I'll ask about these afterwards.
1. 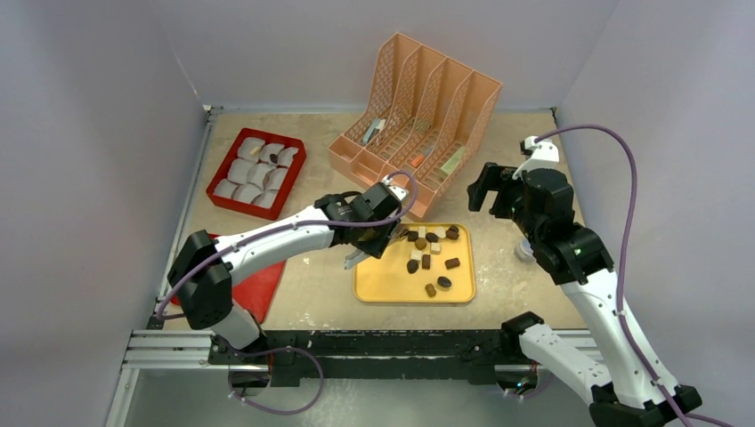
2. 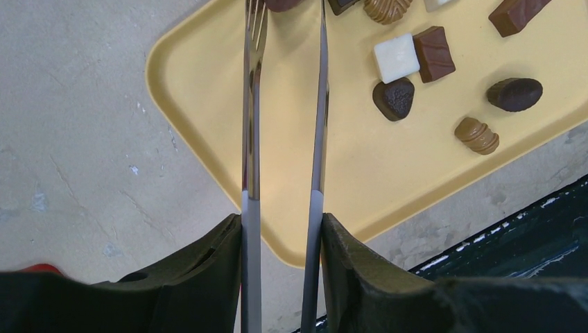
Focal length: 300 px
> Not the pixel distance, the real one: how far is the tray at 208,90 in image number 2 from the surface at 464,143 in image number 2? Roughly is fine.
Approximately 21 centimeters.
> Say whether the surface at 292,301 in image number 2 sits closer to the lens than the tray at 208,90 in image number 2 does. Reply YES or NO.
NO
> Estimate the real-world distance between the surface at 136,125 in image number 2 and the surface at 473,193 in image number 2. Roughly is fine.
Roughly 29 centimeters in a straight line.
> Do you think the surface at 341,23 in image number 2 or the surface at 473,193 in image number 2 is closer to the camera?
Going with the surface at 341,23 in image number 2.
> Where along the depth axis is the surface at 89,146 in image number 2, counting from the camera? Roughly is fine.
About 23 centimeters.
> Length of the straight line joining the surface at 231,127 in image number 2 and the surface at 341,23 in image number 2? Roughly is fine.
My estimate is 11 centimeters.
